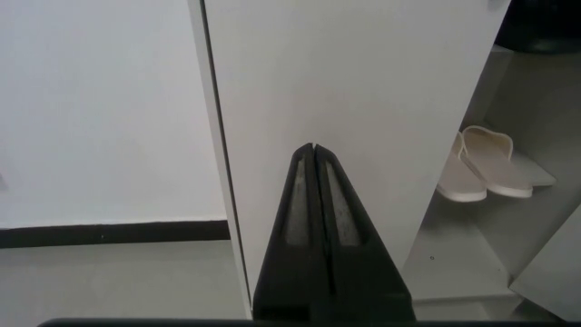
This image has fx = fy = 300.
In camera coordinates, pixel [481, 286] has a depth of 20 in.
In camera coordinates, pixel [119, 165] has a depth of 23 in.
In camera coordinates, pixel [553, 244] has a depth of 17 in.
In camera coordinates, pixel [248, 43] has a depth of 8 in.
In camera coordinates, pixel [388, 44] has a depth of 9 in.
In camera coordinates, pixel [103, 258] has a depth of 27 in.
